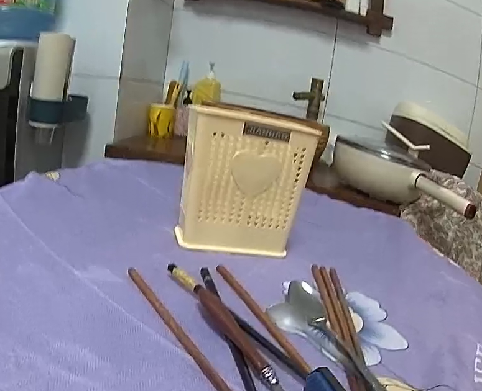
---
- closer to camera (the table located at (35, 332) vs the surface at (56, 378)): surface at (56, 378)
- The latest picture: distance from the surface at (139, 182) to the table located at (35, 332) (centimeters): 42
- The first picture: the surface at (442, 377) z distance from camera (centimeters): 28
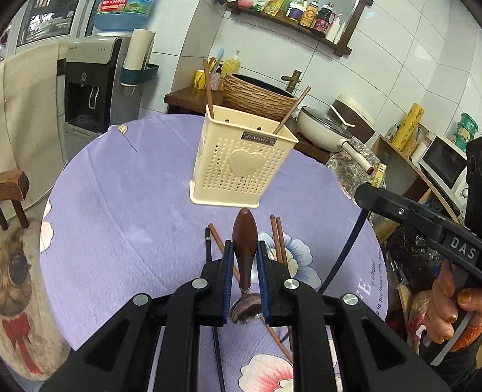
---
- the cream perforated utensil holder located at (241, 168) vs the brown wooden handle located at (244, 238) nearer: brown wooden handle
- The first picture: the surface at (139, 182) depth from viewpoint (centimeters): 62
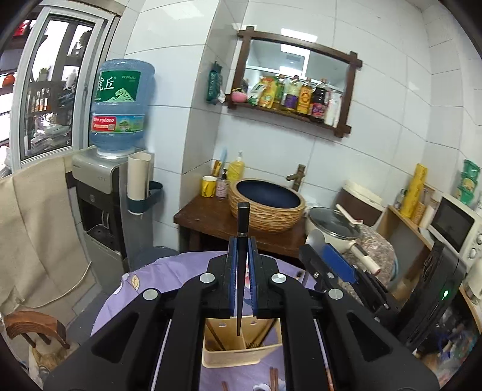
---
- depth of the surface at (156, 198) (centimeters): 76
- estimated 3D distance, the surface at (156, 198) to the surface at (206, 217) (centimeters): 25
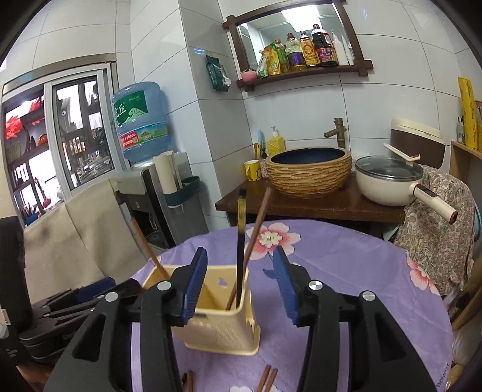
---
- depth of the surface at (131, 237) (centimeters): 97
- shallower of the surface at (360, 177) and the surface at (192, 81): surface at (360, 177)
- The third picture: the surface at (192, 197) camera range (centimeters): 101
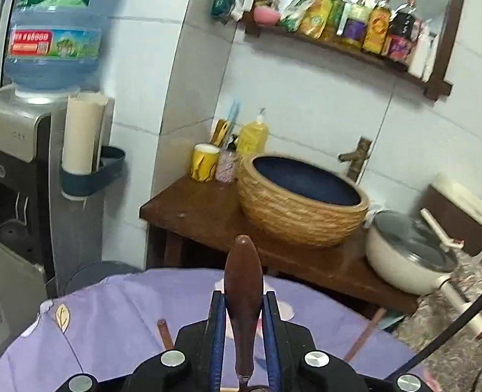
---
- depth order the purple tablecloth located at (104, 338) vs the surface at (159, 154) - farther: surface at (159, 154)
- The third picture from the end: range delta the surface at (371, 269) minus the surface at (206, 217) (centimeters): -31
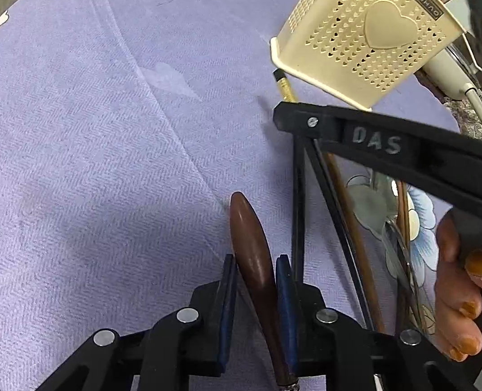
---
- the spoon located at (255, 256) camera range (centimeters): 11
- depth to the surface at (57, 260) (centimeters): 10
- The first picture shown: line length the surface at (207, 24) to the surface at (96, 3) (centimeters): 48
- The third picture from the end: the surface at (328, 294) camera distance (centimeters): 7
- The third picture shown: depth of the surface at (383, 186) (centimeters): 101
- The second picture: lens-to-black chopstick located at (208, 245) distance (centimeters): 28
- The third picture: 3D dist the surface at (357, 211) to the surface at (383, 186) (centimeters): 42
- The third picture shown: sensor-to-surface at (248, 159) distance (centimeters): 114
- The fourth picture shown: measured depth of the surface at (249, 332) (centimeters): 20
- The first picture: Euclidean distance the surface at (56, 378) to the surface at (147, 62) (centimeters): 114
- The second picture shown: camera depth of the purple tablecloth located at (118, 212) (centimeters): 26
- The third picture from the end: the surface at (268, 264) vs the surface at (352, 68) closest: surface at (268, 264)
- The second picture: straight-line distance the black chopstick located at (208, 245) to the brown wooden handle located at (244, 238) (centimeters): 18
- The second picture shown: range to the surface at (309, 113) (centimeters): 77
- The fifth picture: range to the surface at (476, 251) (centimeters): 81
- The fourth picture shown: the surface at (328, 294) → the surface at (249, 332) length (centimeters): 18
